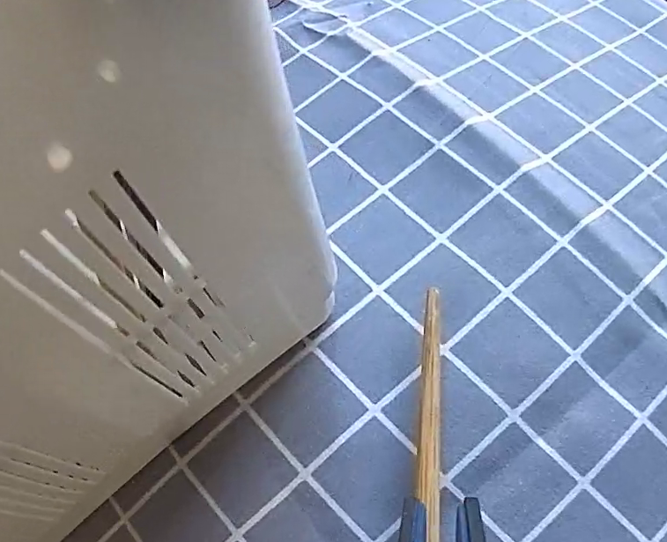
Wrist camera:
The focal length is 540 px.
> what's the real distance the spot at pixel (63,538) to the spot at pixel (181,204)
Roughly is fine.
approximately 123 millimeters
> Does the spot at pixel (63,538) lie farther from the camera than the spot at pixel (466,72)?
no
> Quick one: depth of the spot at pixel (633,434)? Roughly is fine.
approximately 131 millimeters
